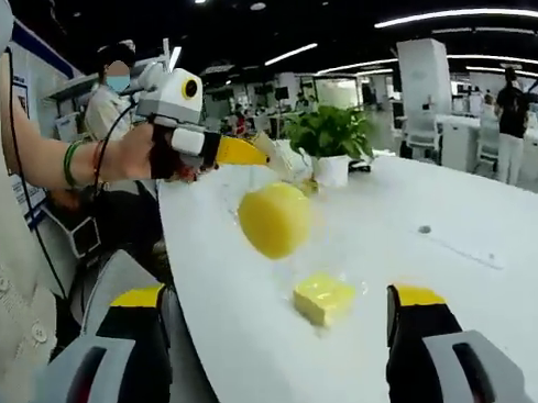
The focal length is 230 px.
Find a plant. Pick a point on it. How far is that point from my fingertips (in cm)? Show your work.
Where the fingertips would meet: at (297, 282), depth: about 12.8 cm
Plant: at (328, 131), depth: about 80.4 cm
Forward = object depth - fingertip depth = 80.4 - 12.8 = 67.6 cm
Right of the fingertips: about 17.0 cm
Down from the fingertips: about -25.7 cm
Straight-line distance = sqrt(forward^2 + right^2 + down^2) = sqrt(67.6^2 + 17.0^2 + (-25.7)^2) = 74.3 cm
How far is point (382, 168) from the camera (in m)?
1.033
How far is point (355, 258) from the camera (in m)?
0.495
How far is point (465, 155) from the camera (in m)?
2.262
